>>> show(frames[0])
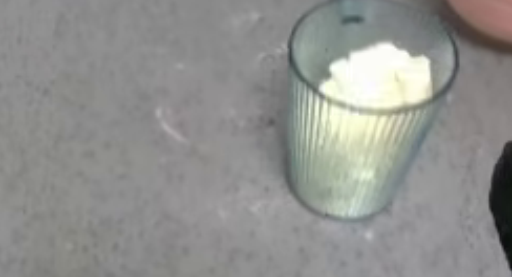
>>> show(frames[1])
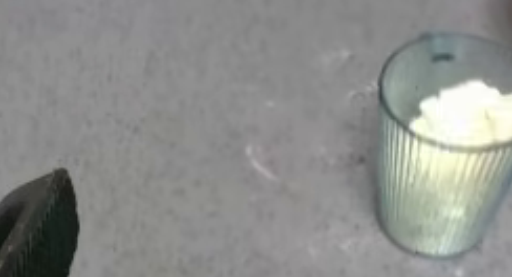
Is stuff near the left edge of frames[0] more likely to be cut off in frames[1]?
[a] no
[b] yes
a
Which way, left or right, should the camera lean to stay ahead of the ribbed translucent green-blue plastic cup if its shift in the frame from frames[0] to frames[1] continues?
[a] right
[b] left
a
